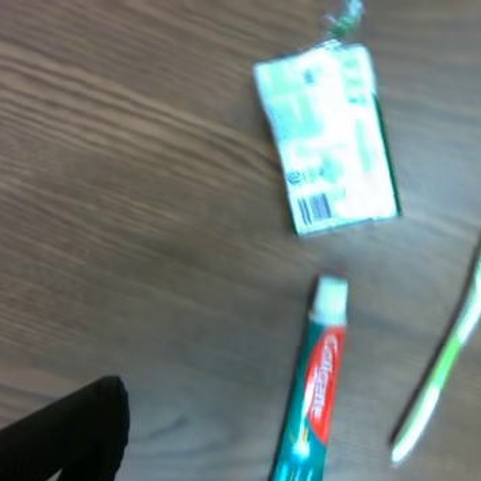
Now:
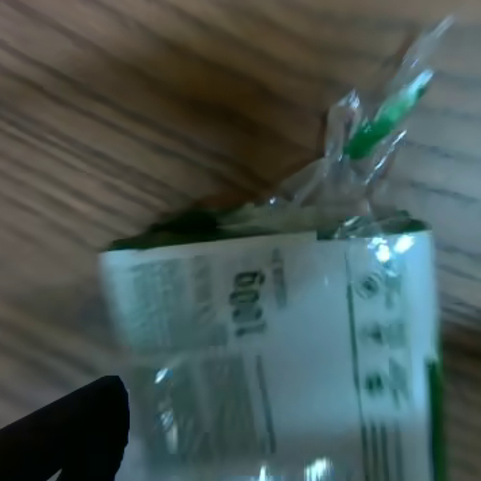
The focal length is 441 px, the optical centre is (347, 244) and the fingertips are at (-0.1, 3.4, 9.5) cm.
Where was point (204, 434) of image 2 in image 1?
[298, 123]
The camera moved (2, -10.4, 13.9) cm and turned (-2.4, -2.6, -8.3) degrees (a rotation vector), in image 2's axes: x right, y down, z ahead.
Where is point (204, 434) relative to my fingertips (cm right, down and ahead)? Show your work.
In image 1: (298, 123)
Lens distortion: small
With the camera's turn undone = (298, 123) rotated by (2.4, 2.6, 8.3) degrees = (337, 99)
Parallax in y = 99 - 434 = -335 px
Pixels from centre = 99 - 244 = -145 px
Depth = (focal length · move down - pixels from centre · move ahead) / parallax = (441 · (-10.4) - (-145) · 13.9) / (-335) = (-4586.4 - (-2015.5)) / (-335) = -2570.9 / (-335) = 7.7 cm
Right of the camera = (x - centre x) · depth / focal length = (204 - 347) · 7.7 / 441 = -2.5 cm
Down from the camera = (y - centre y) · depth / focal length = (434 - 244) · 7.7 / 441 = 3.3 cm
From the fingertips = (right, down, depth) - fingertips = (-2.5, 3.3, 7.7) - (-0.1, 3.4, 9.5) = (-2.4, -0.1, -1.8) cm
Is that point where the fingertips would close? maybe
